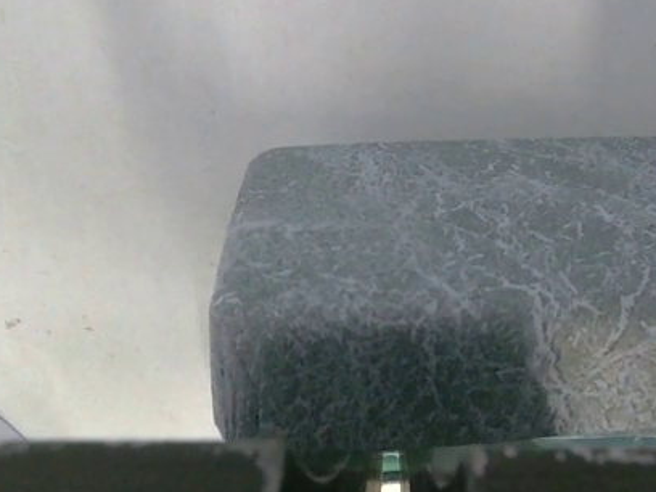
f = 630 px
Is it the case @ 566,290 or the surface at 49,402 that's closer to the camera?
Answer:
case @ 566,290
